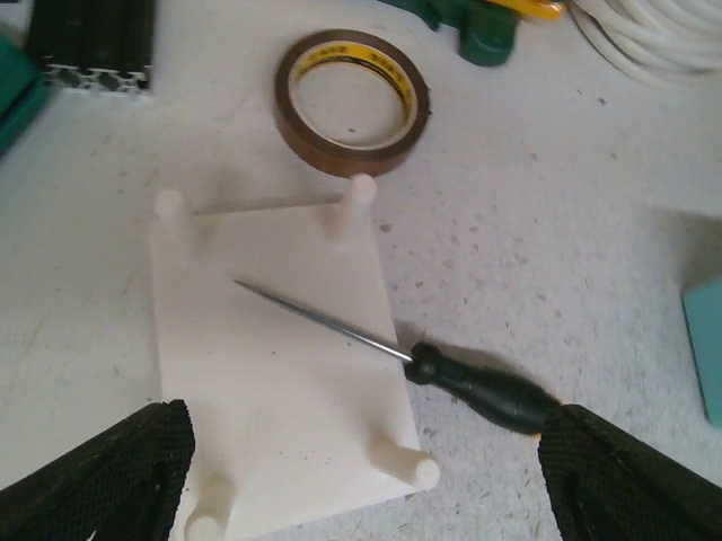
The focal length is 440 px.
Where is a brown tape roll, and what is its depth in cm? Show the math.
Position in the image: (324, 47)
Edge pixels: (275, 103), (429, 103)
Span in pixels = 429 − 275 = 154 px
Real span ≈ 9.7 cm
Distance = focal length × real span / span in pixels = 440 × 9.7 / 154 = 27.7 cm
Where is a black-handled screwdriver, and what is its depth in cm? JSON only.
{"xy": [502, 397], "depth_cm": 23.1}
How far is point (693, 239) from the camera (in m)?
0.328
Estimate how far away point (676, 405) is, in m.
0.283
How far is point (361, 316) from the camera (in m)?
0.237
